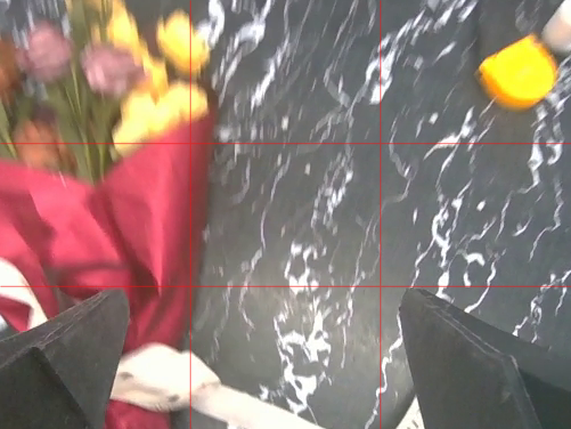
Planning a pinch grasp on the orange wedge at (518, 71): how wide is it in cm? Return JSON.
{"answer_cm": 6.4}
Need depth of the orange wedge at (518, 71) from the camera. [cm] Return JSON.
{"answer_cm": 44.1}
